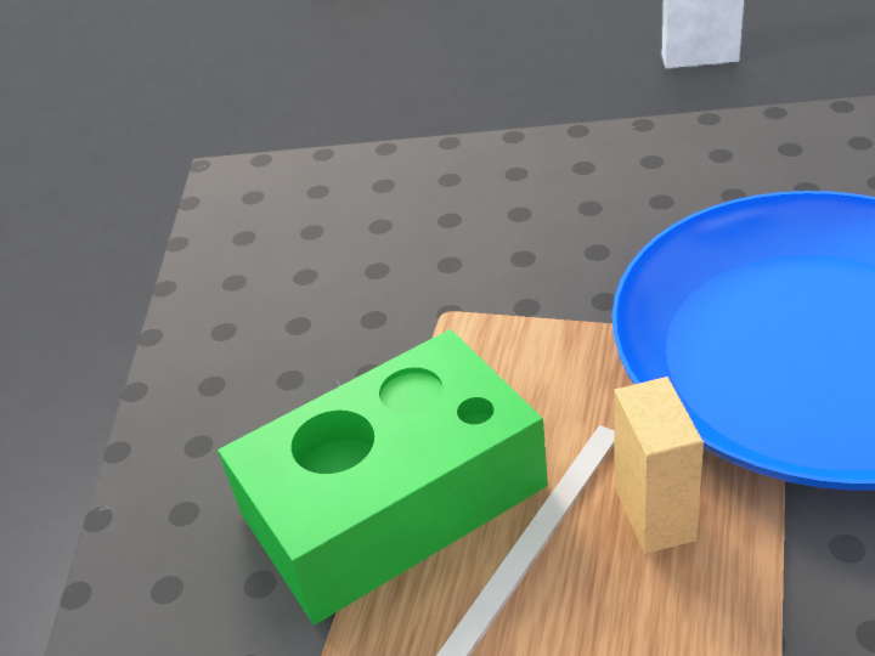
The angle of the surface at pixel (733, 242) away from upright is 56 deg.
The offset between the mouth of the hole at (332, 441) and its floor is 2.5 centimeters.
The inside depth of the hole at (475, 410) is 1.3 centimeters.
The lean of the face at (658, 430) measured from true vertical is 90 deg.
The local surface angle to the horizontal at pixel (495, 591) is 0 deg.
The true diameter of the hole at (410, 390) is 3.7 centimeters.
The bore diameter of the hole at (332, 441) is 4.8 centimeters.
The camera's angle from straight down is 48 deg.
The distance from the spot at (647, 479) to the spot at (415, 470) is 12.4 centimeters.
